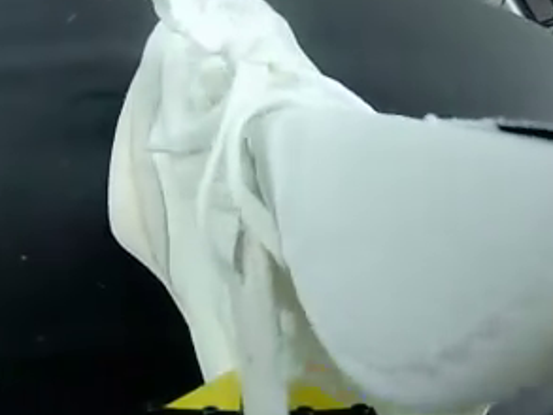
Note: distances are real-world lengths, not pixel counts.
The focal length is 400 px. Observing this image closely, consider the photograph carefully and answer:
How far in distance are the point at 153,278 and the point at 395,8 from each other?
0.914 feet

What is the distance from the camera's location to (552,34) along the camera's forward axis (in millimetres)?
426

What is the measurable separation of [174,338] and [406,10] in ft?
1.000

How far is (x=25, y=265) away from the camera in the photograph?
15.0 cm

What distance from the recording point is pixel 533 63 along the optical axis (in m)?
0.360

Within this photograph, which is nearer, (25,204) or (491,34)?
(25,204)

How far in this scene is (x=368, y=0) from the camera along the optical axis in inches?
11.12

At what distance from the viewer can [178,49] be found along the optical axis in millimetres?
137

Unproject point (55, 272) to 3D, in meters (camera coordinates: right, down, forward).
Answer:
(-0.097, 0.028, 0.154)

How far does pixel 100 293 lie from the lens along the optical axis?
158 mm

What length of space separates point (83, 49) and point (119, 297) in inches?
5.43

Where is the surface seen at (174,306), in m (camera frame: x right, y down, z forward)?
(-0.045, 0.043, 0.167)

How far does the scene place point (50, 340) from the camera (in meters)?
0.144

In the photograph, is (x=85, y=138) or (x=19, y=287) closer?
(x=19, y=287)

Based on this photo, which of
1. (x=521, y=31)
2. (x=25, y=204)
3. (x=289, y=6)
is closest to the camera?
(x=25, y=204)

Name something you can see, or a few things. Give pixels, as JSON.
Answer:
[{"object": "white shoe", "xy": [397, 257]}]

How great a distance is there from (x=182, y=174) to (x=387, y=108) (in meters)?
0.164

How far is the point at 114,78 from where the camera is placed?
0.192m
